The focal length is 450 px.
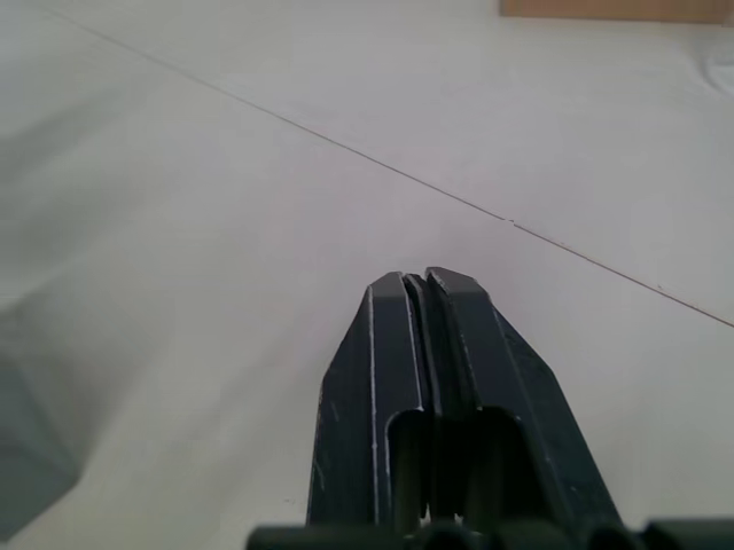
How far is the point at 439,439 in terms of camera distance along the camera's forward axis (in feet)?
0.198

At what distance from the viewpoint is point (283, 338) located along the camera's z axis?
0.584 ft

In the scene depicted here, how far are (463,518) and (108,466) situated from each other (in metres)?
0.133

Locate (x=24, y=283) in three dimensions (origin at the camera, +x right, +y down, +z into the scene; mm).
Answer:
(-155, 5, 200)

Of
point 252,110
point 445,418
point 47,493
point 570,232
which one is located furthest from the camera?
point 252,110

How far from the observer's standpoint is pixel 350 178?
246 mm

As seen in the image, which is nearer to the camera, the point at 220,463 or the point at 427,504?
the point at 427,504

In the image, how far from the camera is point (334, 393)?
2.48 inches

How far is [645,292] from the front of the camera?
0.618 ft

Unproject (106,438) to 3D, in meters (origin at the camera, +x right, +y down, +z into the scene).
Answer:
(-0.090, 0.057, 0.153)

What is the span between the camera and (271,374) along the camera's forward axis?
168 mm

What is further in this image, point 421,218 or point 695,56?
point 695,56

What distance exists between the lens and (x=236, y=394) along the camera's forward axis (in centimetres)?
16.3

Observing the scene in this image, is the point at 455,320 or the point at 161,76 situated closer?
the point at 455,320

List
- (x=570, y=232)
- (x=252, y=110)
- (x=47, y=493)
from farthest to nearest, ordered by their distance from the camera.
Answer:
(x=252, y=110) > (x=570, y=232) > (x=47, y=493)

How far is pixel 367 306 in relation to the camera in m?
0.074

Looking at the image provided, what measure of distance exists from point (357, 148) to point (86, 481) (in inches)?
8.09

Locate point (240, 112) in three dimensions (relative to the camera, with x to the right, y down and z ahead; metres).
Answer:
(-0.084, -0.106, 0.296)

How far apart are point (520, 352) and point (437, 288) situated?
0.017m

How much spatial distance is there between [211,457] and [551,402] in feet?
0.407

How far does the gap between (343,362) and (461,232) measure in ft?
0.527

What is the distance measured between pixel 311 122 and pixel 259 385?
184mm

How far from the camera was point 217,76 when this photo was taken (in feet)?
1.092
